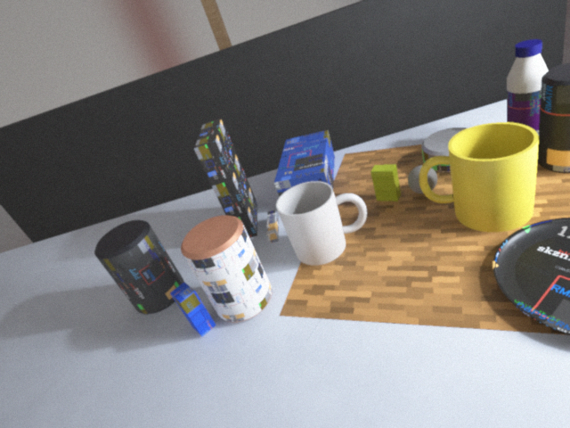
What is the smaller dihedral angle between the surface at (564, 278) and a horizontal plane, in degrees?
0
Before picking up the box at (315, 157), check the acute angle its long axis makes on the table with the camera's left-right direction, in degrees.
83
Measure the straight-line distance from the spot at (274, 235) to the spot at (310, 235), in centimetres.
10.3
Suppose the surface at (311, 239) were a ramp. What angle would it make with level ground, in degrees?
88
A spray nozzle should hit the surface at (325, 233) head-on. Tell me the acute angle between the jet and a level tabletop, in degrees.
2
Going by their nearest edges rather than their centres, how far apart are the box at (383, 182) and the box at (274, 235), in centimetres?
15.2
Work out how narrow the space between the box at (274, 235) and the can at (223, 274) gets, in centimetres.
7.1
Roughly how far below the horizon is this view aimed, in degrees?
32
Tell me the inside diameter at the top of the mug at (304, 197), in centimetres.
7.0
